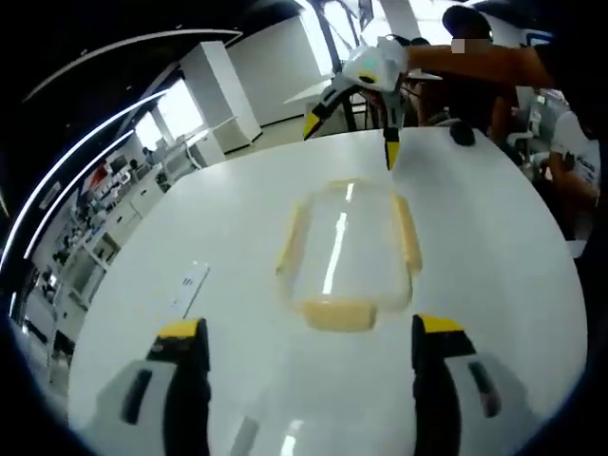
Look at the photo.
The storage box at (350, 251) vs the surface at (281, 216), which is nearer the lens?
the storage box at (350, 251)
The surface at (257, 290) vs the surface at (215, 197), which is nearer the lens?
the surface at (257, 290)
The surface at (294, 57) vs the surface at (200, 242), which is nearer the lens?
the surface at (200, 242)
The surface at (285, 125) vs the surface at (177, 255), which is nearer the lens?
the surface at (177, 255)
How far apart are the storage box at (350, 251) and the surface at (281, 216) in real space, point to point?
13.8 cm
Measure the surface at (200, 242) to the surface at (257, 290), straight line.
18.9 cm
